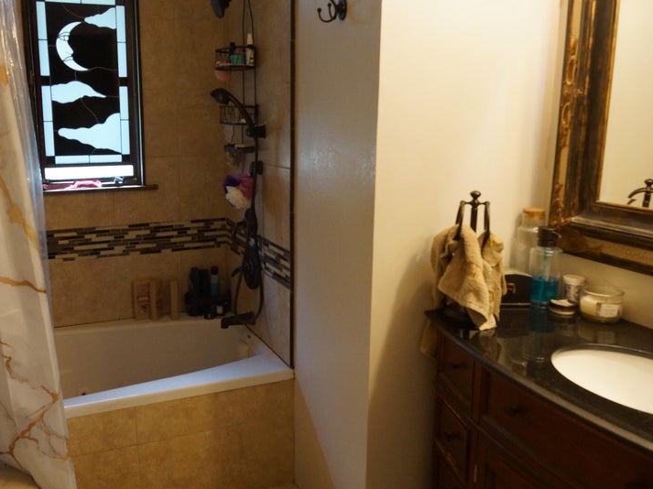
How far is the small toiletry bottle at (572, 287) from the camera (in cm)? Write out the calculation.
Edges: (575, 274), (575, 304)
Actual size ~ 9.1 cm
Size in pixels = 304 - 274 = 30 px
Focal length ~ 590 px
Depth = focal length * actual size / size in pixels = 590 * 9.1 / 30 = 179.0 cm
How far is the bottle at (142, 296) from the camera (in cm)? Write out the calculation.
Edges: (141, 279), (141, 319)
Actual size ~ 20.4 cm
Size in pixels = 319 - 279 = 40 px
Depth = focal length * actual size / size in pixels = 590 * 20.4 / 40 = 300.9 cm
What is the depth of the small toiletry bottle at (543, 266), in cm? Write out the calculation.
Edges: (545, 226), (543, 307)
Actual size ~ 24.5 cm
Size in pixels = sqrt((545 - 543)**2 + (307 - 226)**2) = 81 px
Depth = focal length * actual size / size in pixels = 590 * 24.5 / 81 = 178.5 cm
